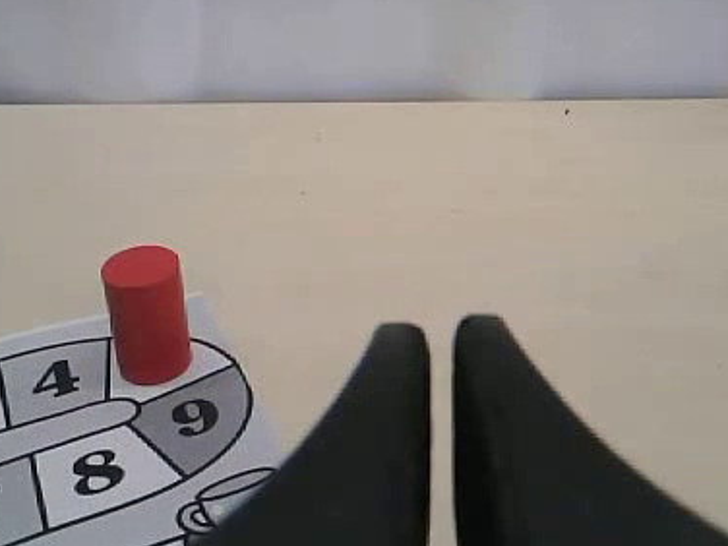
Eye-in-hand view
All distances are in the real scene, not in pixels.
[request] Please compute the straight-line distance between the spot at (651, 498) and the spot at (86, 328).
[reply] about 43.9 cm
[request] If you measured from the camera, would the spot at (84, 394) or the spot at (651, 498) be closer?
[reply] the spot at (651, 498)
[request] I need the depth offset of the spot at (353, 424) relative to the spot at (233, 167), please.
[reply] about -53.7 cm
